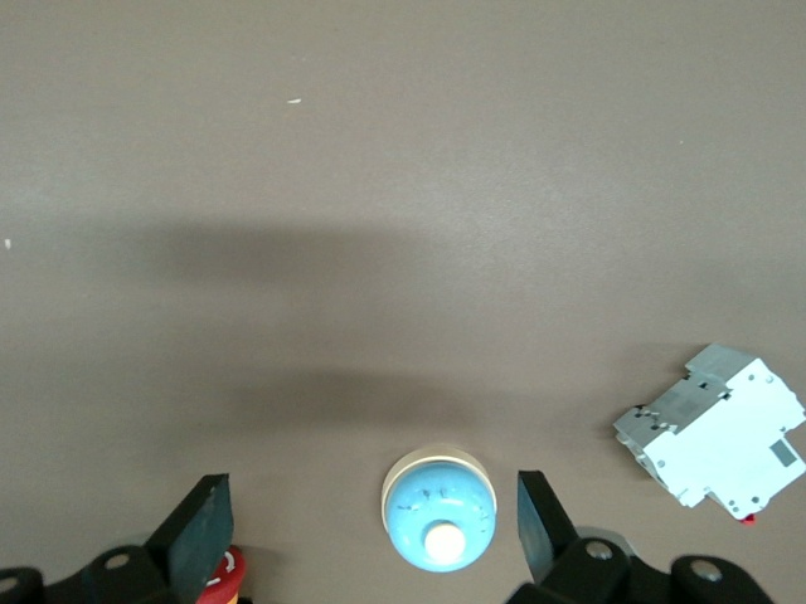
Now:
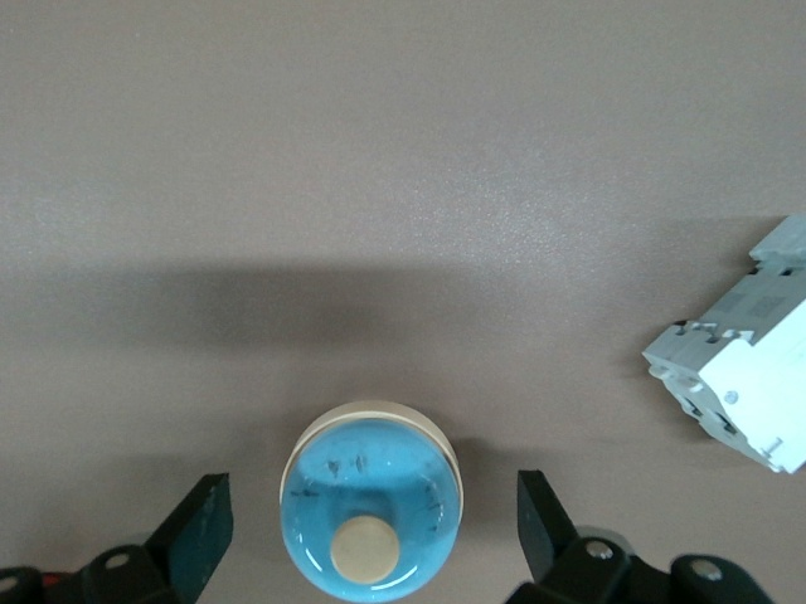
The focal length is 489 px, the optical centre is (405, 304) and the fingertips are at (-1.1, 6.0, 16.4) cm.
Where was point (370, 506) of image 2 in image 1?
[447, 517]
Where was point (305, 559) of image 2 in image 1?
[407, 546]
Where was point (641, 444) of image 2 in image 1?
[608, 480]
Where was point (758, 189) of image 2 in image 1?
[692, 324]
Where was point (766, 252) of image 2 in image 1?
[694, 368]
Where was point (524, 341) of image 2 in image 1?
[537, 412]
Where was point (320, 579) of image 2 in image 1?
[415, 558]
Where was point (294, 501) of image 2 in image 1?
[400, 512]
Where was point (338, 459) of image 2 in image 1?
[428, 489]
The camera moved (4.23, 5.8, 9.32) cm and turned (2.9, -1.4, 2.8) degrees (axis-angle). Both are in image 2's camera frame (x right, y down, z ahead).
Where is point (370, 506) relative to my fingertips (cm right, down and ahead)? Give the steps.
Match in image 1: (447, 517)
Lens distortion: small
With the camera's turn undone = (447, 517) rotated by (-2.9, 1.4, -2.8) degrees = (471, 545)
Parallax in x = 471 - 370 = 101 px
Pixels from centre = 471 - 405 = 66 px
Depth = (focal length · move right - pixels from centre · move ahead) / parallax = (489 · 4.23 - 66 · 9.32) / 101 = (2068.47 - 615.12) / 101 = 1453.35 / 101 = 14.4 cm
Right of the camera = (x - centre x) · depth / focal length = (370 - 405) · 14.4 / 489 = -1.0 cm
Down from the camera = (y - centre y) · depth / focal length = (506 - 304) · 14.4 / 489 = 5.9 cm
From the fingertips = (right, down, depth) - fingertips = (-1.0, 5.9, 14.4) - (-1.1, 6.0, 16.4) = (0.1, -0.1, -2.0) cm
Between the fingers? yes
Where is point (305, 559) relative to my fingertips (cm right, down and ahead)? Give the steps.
Match in image 1: (407, 546)
Lens distortion: small
With the camera's turn undone = (407, 546) rotated by (-2.9, 1.4, -2.8) degrees = (432, 577)
Parallax in x = 432 - 305 = 127 px
Pixels from centre = 432 - 405 = 27 px
Depth = (focal length · move right - pixels from centre · move ahead) / parallax = (489 · 4.23 - 27 · 9.32) / 127 = (2068.47 - 251.64) / 127 = 1816.83 / 127 = 14.3 cm
Right of the camera ≈ -3.0 cm
Down from the camera ≈ 7.6 cm
From the fingertips = (right, down, depth) - fingertips = (-3.0, 7.6, 14.3) - (-1.1, 6.0, 16.4) = (-1.9, 1.6, -2.1) cm
Between the fingers? maybe
